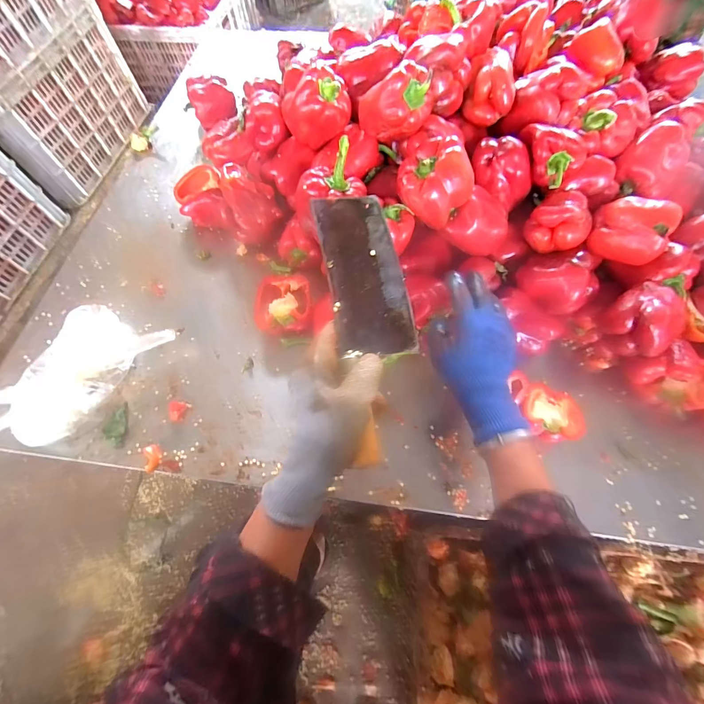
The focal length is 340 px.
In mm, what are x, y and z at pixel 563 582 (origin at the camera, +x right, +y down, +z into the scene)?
(156, 170, 248)

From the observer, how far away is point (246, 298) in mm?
551

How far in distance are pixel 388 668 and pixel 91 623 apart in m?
0.607

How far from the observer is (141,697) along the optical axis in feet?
0.706

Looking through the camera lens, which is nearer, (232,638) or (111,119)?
(232,638)

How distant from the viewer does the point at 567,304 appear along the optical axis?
0.454 metres

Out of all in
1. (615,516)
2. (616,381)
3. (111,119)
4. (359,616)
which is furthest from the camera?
(111,119)

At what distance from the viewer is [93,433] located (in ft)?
1.550

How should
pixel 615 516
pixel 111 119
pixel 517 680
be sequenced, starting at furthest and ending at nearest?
pixel 111 119, pixel 615 516, pixel 517 680

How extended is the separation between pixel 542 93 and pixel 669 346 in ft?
1.213

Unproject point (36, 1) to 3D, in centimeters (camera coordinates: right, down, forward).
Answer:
(-72.6, -80.5, 77.3)

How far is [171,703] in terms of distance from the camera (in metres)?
0.224

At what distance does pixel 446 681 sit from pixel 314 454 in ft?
1.436

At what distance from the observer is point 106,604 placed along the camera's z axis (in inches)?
27.65

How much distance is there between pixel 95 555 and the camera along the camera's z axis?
74.1 centimetres

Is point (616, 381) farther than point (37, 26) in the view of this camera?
No

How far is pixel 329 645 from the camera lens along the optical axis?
0.661 metres

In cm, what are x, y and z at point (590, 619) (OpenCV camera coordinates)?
(16.4, 18.4, 23.1)

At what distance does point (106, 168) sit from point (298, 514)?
121.8cm

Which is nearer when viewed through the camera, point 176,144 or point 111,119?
point 176,144

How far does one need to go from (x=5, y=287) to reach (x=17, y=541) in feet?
1.944

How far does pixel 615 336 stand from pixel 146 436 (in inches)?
25.94

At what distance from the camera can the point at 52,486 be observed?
2.611 ft
